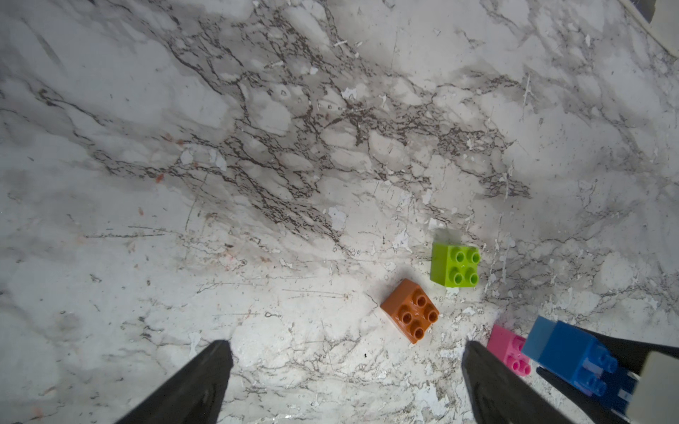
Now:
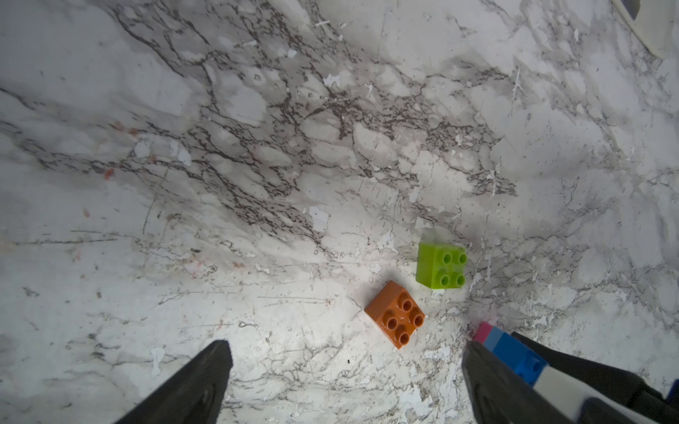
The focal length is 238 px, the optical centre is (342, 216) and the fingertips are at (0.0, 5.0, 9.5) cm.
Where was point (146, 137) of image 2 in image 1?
[190, 146]
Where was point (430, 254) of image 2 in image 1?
[443, 253]
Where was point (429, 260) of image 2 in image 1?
[442, 259]
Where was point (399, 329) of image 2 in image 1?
[414, 324]
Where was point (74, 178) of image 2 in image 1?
[132, 182]
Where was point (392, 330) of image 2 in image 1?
[406, 325]
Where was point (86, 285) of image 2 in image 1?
[139, 274]
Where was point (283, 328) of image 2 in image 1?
[305, 319]
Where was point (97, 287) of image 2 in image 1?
[147, 275]
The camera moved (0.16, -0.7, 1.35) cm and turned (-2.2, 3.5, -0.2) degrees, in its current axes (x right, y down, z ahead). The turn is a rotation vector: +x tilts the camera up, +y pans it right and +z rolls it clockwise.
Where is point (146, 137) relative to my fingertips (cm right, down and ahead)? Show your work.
Match in image 1: (190, 146)
Lens distortion: small
Corrected for the turn = (190, 146) rotated by (2.2, -3.5, 0.2) degrees = (167, 132)
Shift in x = 167 - 146 = 21 px
Pixels from centre = 167 - 342 = -175 px
Depth = (focal length · move right - pixels from centre · move ahead) / shift = (238 · 0.16 - (-175) · 1.35) / 21 = (38.08 - (-236.25)) / 21 = 274.33 / 21 = 13.1 cm
Right of the camera ≈ -10.8 cm
Down from the camera ≈ -4.1 cm
From the fingertips = (right, down, depth) - fingertips = (-10.8, -4.1, 13.1) - (0.0, 5.0, 9.5) = (-10.8, -9.1, 3.6) cm
Between the fingers? no
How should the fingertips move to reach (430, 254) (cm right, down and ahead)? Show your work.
Match in image 1: (443, 253)
Lens distortion: small
Corrected for the turn = (443, 253) rotated by (2.2, -3.5, 0.2) degrees = (426, 243)
Shift in y = 243 - 254 = -11 px
Pixels from centre = 243 - 216 = 27 px
Depth = (focal length · move down - pixels from centre · move ahead) / shift = (238 · (-0.7) - 27 · 1.35) / (-11) = (-166.6 - 36.45) / (-11) = -203.05 / (-11) = 18.5 cm
Right of the camera ≈ 6.8 cm
Down from the camera ≈ 2.8 cm
From the fingertips = (right, down, depth) - fingertips = (6.8, 2.8, 18.5) - (0.0, 5.0, 9.5) = (6.8, -2.2, 9.0) cm
Between the fingers? no
